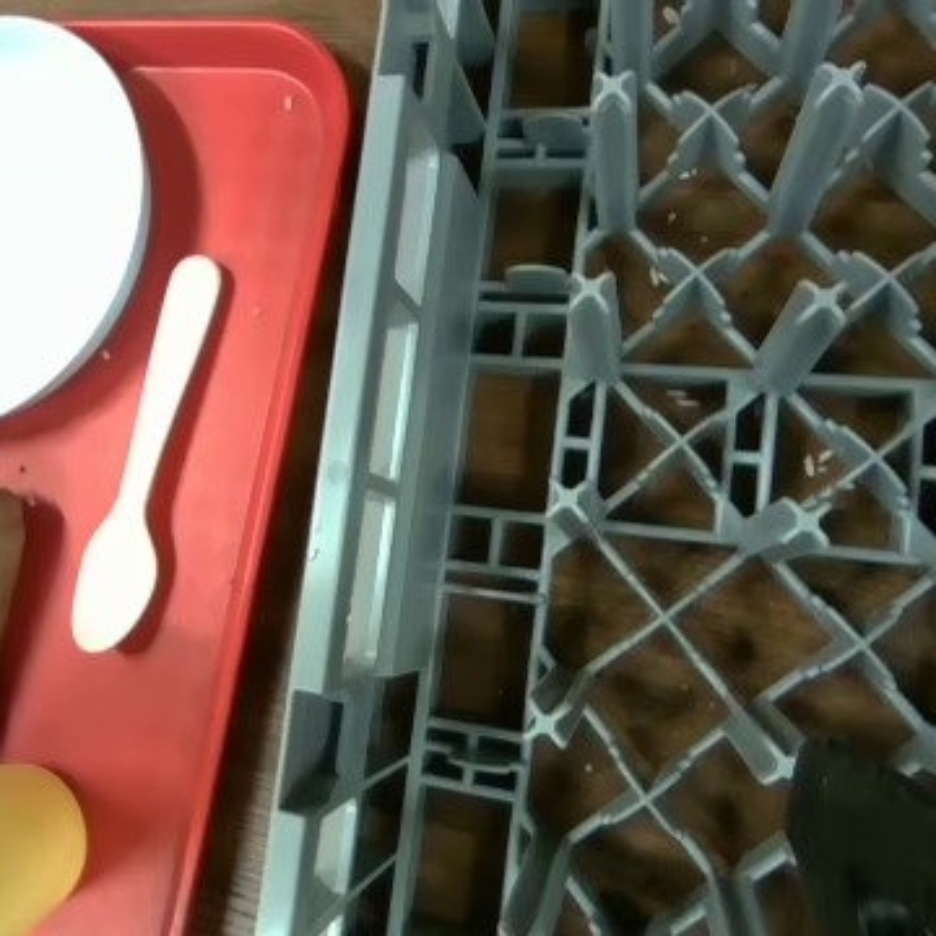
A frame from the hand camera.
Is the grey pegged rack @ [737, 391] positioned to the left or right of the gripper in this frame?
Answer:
right
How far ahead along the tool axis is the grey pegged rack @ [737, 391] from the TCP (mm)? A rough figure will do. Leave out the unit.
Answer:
181
